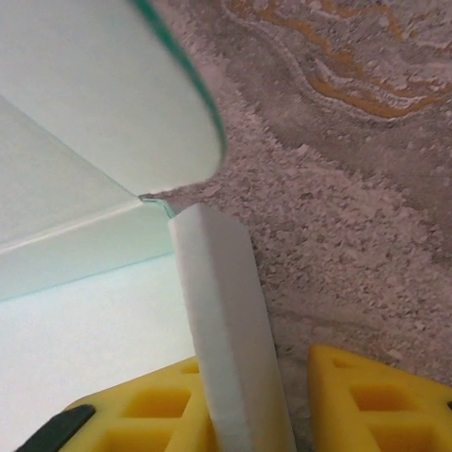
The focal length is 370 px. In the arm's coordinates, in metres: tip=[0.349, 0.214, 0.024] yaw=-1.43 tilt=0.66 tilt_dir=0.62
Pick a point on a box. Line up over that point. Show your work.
Box: at (98, 287)
Going straight down, the gripper lands at: (271, 365)
Gap right in the picture ≈ -0.058 m
Gap up in the picture ≈ 0.020 m
Picture right, in the arm's axes = (cos(yaw), sin(yaw)) = (cos(-1.43), sin(-1.43)) = (0.140, -0.990)
Picture up, in the arm's axes = (-sin(yaw), cos(yaw)) = (0.990, 0.140)
Move = gap right × picture right + gap up × picture up = -0.058 × (0.140, -0.990) + 0.020 × (0.990, 0.140) = (0.012, 0.060) m
New position = tip + move = (0.349, 0.214) + (0.012, 0.060) = (0.361, 0.274) m
Length of the move = √(0.012² + 0.060²) = 0.061 m
Already lined up (within 0.02 m)? 0.061 ≥ 0.02, so no
